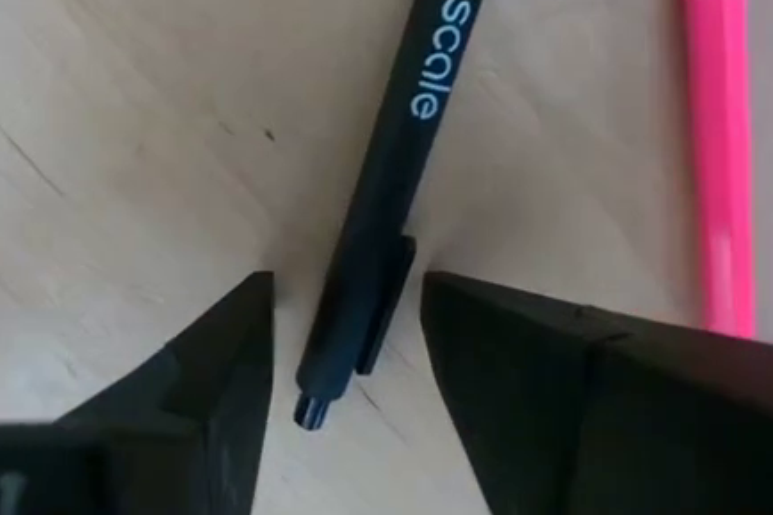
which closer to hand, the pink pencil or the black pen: the black pen
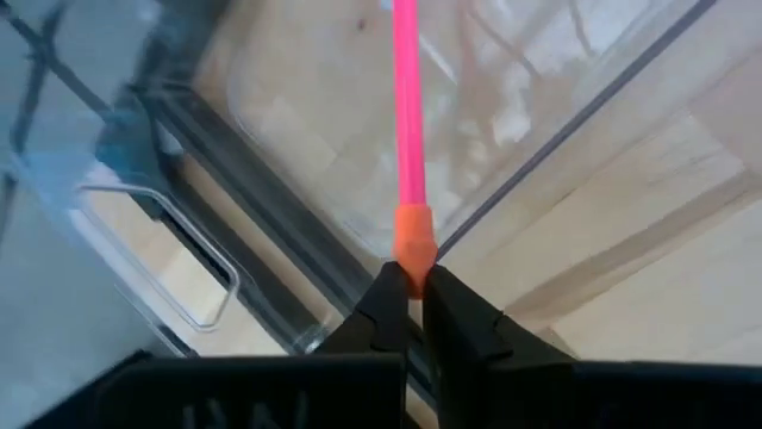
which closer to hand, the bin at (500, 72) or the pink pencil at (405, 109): the pink pencil
